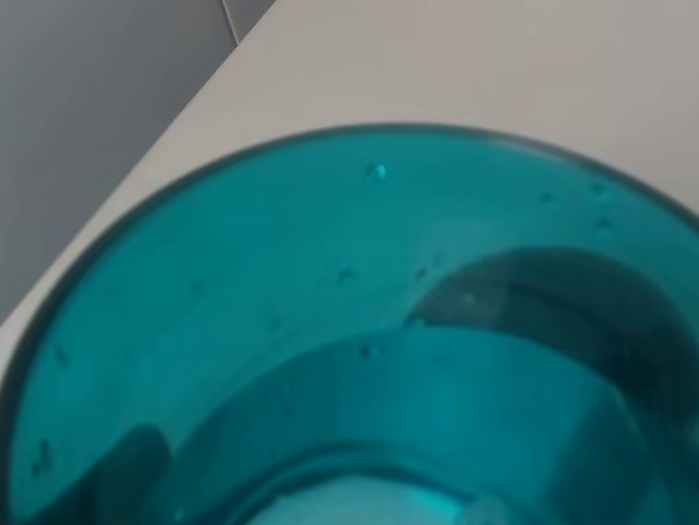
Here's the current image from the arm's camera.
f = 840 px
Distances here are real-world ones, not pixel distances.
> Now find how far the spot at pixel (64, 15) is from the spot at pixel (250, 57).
0.106 metres
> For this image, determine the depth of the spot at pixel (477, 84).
0.448 metres
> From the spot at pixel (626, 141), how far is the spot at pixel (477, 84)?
0.088 metres
